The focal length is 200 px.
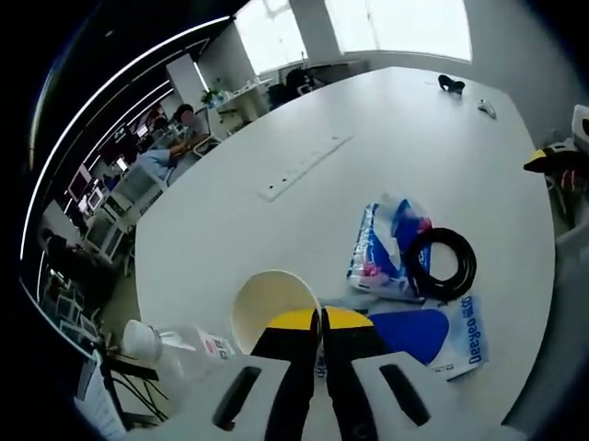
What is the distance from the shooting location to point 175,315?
0.283 meters

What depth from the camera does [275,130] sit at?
663 mm

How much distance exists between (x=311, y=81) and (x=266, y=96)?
2.387 feet

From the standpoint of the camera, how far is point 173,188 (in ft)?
2.158

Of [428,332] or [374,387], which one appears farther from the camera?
[428,332]

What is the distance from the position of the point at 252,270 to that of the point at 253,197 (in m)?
0.187

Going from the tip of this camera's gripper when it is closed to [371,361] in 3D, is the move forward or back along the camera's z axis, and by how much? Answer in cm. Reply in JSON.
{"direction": "back", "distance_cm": 6.9}

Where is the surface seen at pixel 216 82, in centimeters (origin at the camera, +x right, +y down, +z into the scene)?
(-263.7, -394.2, 372.0)

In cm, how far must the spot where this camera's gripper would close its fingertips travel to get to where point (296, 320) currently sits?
3.1

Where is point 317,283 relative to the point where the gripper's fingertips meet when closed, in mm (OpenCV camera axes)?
(8, 29, 139)

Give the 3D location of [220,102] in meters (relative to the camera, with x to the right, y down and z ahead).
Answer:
(-1.422, -1.902, 2.281)

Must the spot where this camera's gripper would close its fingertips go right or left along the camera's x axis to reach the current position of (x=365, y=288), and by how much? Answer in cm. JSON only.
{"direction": "right", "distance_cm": 6.4}

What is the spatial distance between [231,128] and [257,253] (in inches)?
168.83

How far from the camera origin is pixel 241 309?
130mm

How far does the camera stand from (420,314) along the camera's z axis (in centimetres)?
18.8

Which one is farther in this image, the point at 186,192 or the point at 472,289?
the point at 186,192

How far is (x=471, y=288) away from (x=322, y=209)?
10.82 inches

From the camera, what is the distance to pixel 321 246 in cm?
29.9

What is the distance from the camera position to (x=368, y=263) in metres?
0.229

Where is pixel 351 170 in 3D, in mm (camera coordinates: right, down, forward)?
(79, -118, 393)

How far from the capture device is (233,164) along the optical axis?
1.888 ft

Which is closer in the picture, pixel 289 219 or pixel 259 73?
pixel 289 219

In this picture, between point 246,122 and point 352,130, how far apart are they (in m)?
3.762

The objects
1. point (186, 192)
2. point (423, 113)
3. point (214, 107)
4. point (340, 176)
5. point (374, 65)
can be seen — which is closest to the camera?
point (340, 176)

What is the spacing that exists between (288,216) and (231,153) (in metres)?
0.466

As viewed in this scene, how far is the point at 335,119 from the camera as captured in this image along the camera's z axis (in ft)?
1.915

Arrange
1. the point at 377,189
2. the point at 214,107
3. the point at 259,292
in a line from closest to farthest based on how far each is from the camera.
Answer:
the point at 259,292, the point at 377,189, the point at 214,107
